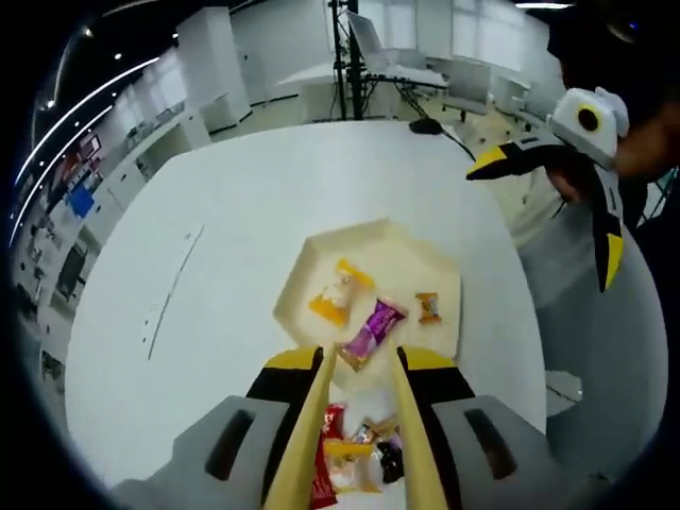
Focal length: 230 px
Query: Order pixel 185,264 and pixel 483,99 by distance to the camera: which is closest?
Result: Pixel 185,264
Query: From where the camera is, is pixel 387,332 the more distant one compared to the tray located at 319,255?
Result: No
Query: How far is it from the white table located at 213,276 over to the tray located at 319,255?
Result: Approx. 18.2 cm
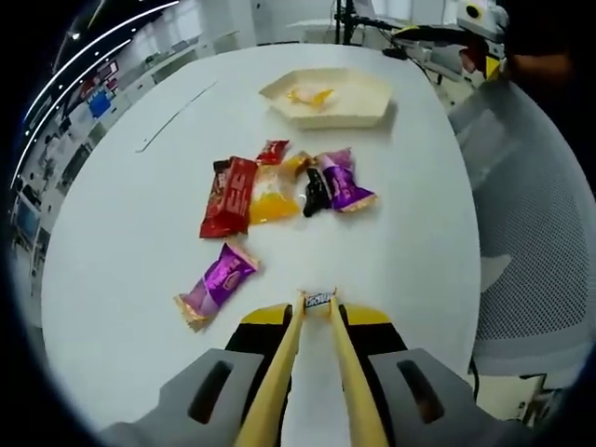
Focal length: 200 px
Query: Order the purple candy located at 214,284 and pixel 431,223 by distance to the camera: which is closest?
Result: The purple candy located at 214,284
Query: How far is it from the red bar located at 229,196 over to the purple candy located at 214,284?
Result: Approx. 8.2 cm
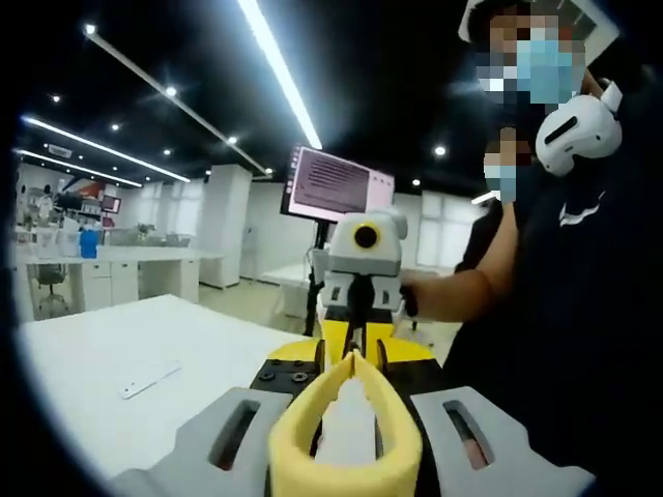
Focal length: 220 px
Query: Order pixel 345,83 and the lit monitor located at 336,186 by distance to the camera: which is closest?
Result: The lit monitor located at 336,186
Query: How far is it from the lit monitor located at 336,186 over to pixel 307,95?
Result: Approx. 211.1 cm
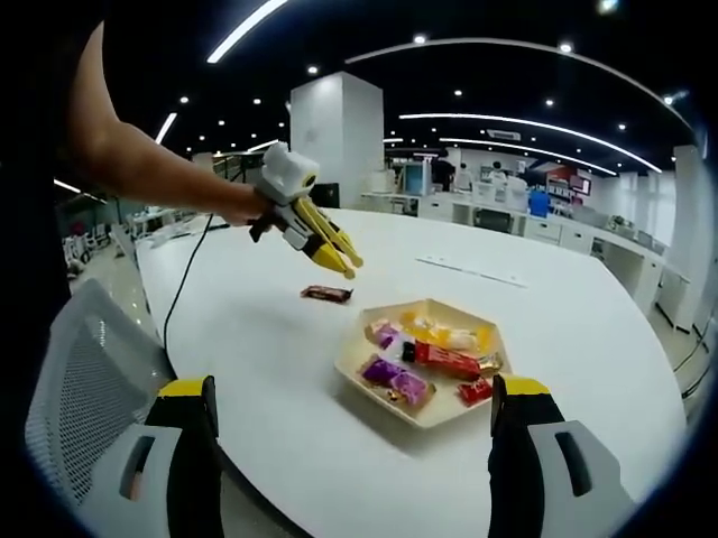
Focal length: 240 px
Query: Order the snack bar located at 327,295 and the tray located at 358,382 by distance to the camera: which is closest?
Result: The tray
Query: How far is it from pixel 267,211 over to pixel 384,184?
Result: Approx. 265.0 cm
